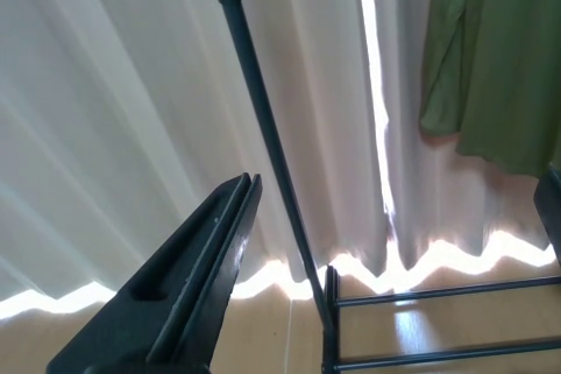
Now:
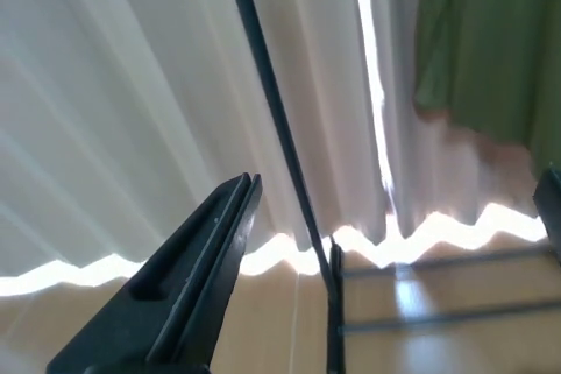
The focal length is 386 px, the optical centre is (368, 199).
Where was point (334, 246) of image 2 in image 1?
[330, 271]
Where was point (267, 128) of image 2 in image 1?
[260, 151]
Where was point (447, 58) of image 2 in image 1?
[457, 82]
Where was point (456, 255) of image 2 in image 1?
[460, 283]
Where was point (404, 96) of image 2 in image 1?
[409, 119]
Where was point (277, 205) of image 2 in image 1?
[269, 227]
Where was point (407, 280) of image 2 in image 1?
[408, 310]
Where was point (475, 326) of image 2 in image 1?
[481, 363]
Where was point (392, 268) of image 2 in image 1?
[391, 296]
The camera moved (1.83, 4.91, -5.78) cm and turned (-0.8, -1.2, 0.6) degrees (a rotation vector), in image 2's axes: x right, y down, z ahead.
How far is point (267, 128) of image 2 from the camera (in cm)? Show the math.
Same point in image 1: (260, 151)
Lens distortion: small
Corrected for the turn = (260, 151) rotated by (0.8, 1.2, -0.6) degrees = (268, 147)
Disparity in y = 147 - 128 = 19 px
Pixels from centre = 147 - 199 = -52 px
Depth = (focal length · move down - pixels from centre · move ahead) / disparity = (386 · 4.91 - (-52) · (-5.78)) / 19 = (1895.26 - 300.56) / 19 = 1594.7 / 19 = 83.9 cm
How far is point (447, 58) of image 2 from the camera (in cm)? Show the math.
Same point in image 1: (457, 82)
Lens distortion: small
Corrected for the turn = (457, 82) rotated by (0.8, 1.2, -0.6) degrees = (465, 75)
Disparity in x = 465 - 447 = 18 px
Pixels from centre = 465 - 368 = 97 px
Depth = (focal length · move right - pixels from centre · move ahead) / disparity = (386 · 1.83 - 97 · (-5.78)) / 18 = (706.38 - (-560.66)) / 18 = 1267.04 / 18 = 70.4 cm
